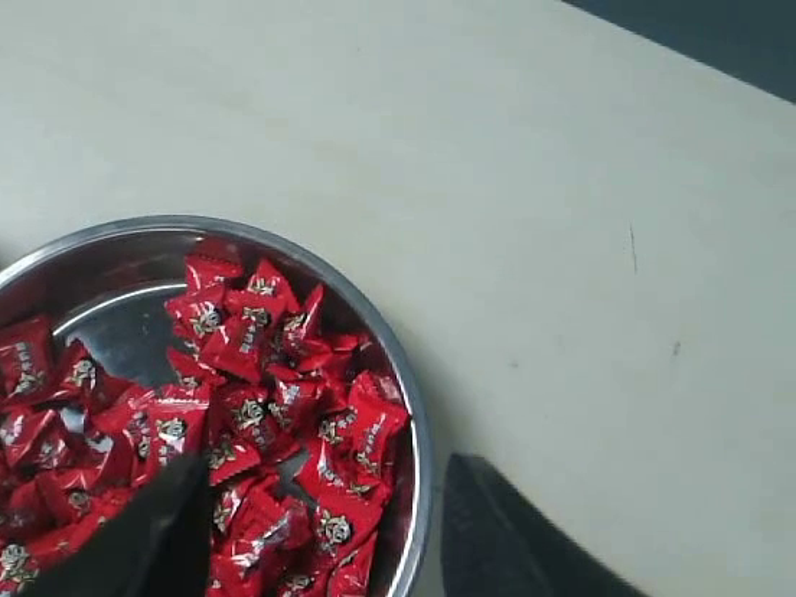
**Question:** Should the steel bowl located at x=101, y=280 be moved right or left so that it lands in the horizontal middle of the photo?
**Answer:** Right

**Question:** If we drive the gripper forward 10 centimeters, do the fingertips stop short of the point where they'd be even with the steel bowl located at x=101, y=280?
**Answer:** Yes

